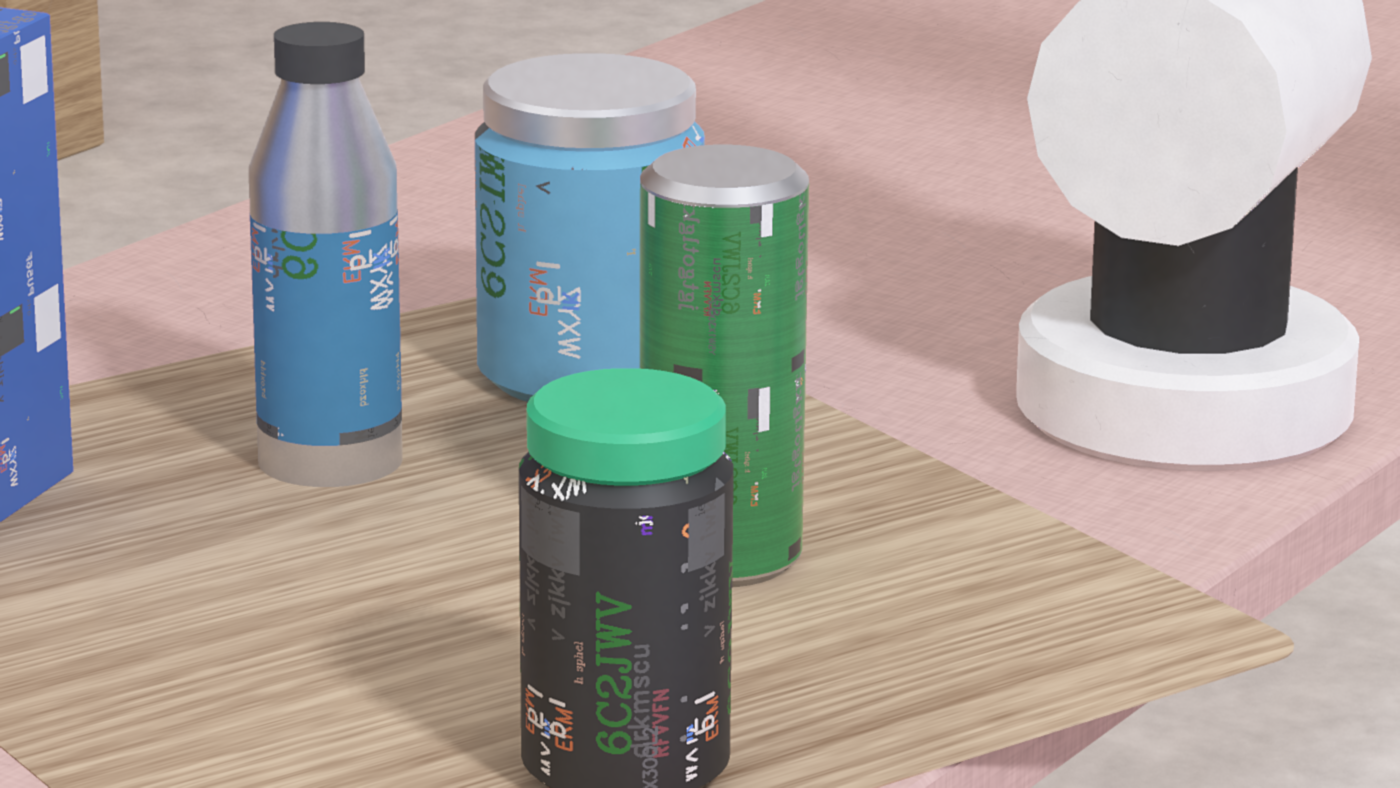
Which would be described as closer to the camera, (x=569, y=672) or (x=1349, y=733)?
(x=569, y=672)

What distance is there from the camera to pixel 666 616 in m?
1.096

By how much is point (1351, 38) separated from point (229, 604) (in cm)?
43.9

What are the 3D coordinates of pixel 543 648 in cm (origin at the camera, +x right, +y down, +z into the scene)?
(-4.4, 7.1, 110.8)

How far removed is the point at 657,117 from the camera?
1381 mm

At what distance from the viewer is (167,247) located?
157.9cm

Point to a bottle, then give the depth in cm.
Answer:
(325,269), 131.6 cm

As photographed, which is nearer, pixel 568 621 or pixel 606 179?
pixel 568 621

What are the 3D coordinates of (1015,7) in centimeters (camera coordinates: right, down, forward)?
(15.3, -18.8, 192.6)

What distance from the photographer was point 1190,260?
1.361 metres

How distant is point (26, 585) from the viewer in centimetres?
126.5

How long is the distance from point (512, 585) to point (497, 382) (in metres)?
0.166

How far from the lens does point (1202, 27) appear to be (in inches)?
51.75

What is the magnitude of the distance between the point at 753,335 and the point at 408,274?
344mm

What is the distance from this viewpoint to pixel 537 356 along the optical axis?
4.607ft

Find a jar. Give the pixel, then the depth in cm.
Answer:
[567,210], 138.1 cm

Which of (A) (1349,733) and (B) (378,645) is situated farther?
(A) (1349,733)

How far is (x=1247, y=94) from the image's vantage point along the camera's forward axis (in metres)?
1.315

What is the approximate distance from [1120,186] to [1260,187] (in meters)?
0.050
